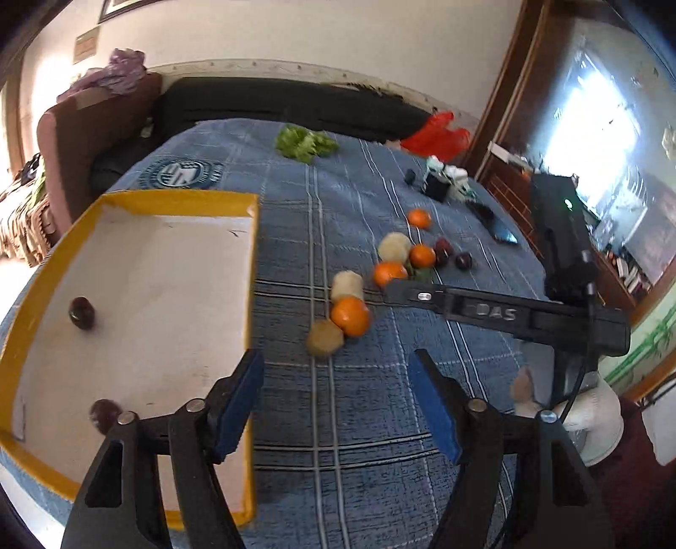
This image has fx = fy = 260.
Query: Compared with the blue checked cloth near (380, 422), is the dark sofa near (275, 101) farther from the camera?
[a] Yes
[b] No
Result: a
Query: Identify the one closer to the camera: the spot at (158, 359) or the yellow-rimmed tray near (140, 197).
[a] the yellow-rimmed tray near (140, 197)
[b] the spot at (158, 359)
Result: b
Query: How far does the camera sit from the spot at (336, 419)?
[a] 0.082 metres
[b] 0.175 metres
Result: b
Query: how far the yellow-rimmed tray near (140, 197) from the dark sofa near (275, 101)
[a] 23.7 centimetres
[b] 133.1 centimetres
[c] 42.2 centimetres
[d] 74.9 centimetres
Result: b
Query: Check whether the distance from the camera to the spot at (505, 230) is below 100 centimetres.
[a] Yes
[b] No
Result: a
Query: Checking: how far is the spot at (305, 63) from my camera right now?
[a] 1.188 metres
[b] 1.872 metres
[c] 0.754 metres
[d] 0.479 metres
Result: a
